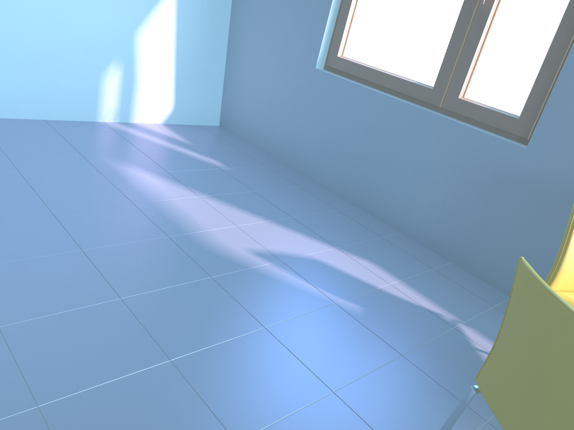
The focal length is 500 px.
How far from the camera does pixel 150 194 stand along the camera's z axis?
8.59ft

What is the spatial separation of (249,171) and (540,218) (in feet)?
5.75

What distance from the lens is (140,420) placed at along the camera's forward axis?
1.32 meters

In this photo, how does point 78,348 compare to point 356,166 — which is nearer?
point 78,348

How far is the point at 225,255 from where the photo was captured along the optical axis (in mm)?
2224

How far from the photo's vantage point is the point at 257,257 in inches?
89.5

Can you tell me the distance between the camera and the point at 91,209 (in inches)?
90.9

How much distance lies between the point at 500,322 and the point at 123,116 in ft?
9.20

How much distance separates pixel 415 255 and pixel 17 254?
6.25 feet

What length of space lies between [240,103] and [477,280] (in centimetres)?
224

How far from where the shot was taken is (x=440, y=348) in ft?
6.42

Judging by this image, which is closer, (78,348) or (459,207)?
(78,348)

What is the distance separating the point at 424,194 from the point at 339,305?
105 cm

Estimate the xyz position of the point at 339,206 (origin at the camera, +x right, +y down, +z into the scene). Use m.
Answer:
(0.33, -0.05, 3.11)

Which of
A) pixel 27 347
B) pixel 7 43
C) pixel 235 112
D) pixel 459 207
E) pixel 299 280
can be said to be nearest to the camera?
pixel 27 347

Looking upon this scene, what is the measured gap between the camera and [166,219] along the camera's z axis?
2.40 m

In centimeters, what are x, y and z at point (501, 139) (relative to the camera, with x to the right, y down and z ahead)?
(106, -38, 246)

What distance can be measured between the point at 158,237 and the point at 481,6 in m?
1.96

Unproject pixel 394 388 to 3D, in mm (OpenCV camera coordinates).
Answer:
(364, 587, 1676)

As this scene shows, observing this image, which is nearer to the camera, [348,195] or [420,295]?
[420,295]

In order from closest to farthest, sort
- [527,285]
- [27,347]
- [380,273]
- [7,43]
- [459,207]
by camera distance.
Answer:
[527,285], [27,347], [380,273], [459,207], [7,43]

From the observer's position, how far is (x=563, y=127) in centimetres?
225

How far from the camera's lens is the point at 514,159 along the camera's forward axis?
7.95 ft
